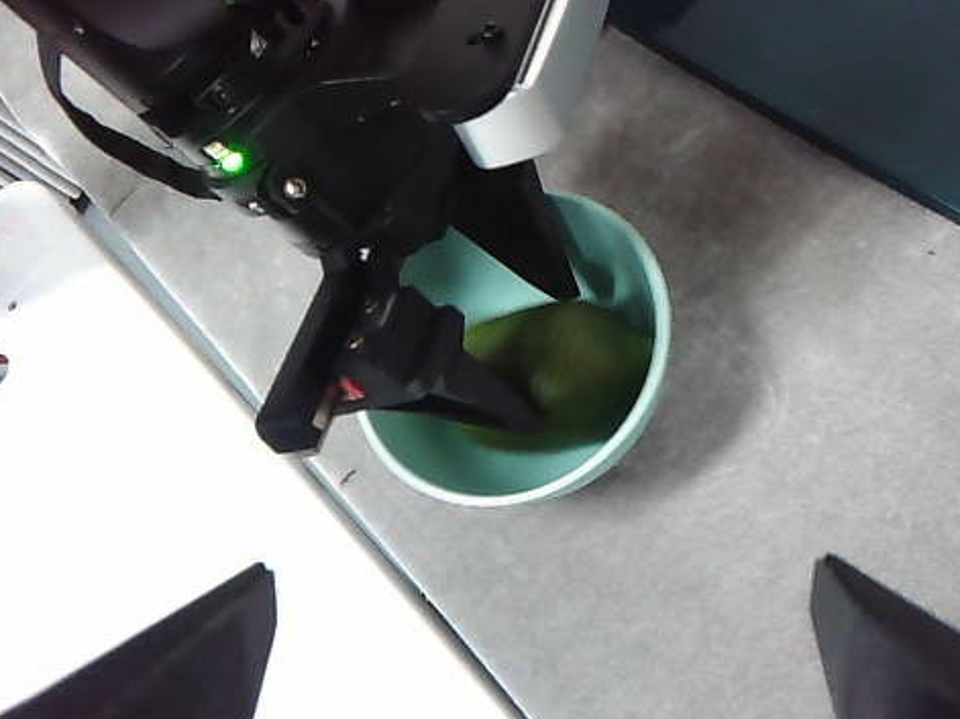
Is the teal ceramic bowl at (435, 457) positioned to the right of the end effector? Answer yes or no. no
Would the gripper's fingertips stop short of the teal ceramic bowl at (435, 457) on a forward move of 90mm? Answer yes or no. yes
